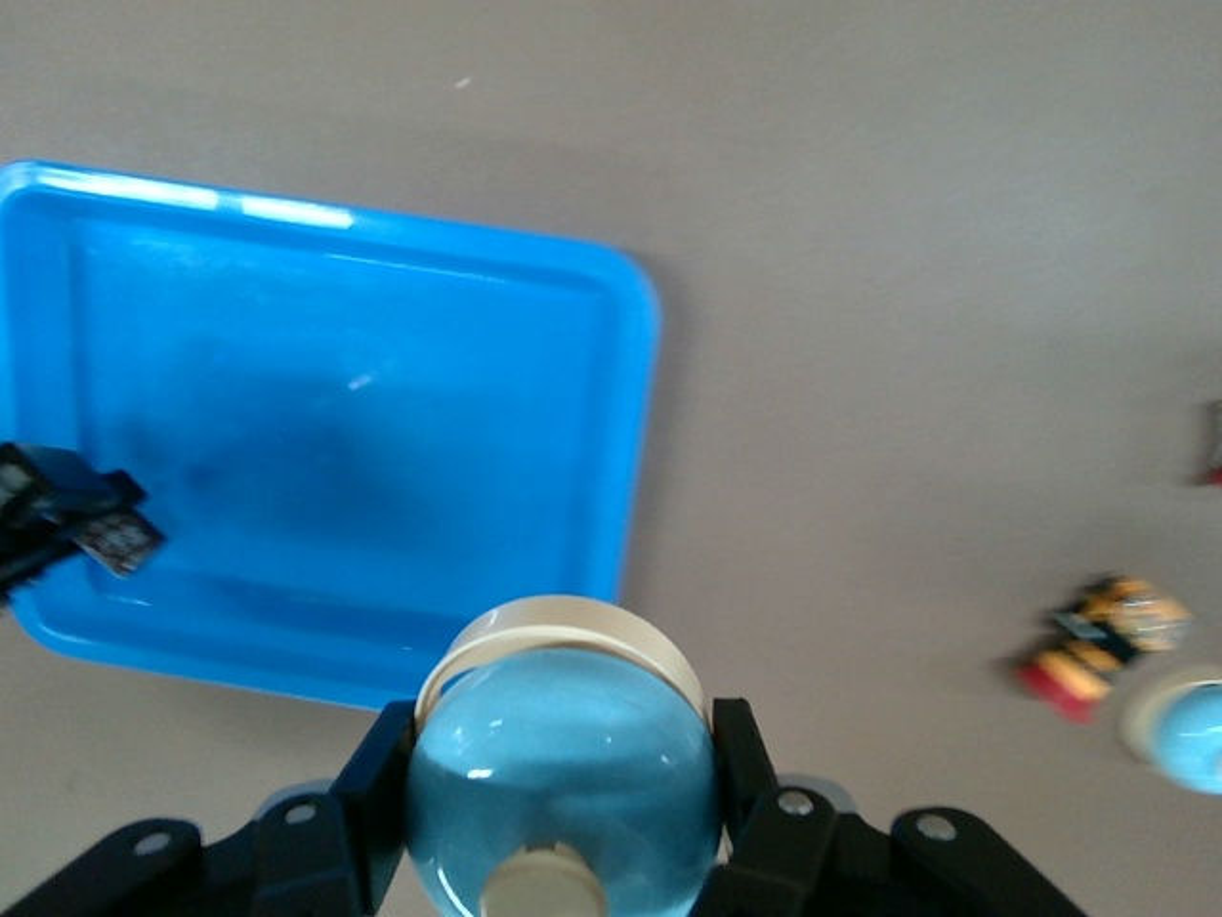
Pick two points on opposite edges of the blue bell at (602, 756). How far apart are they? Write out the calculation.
Actual size ≈ 5.3 cm
Endpoints: (413, 756), (713, 756)
Size in pixels = 713 - 413 = 300 px
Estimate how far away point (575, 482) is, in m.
0.395
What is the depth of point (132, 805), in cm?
48.0
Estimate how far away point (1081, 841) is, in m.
0.440
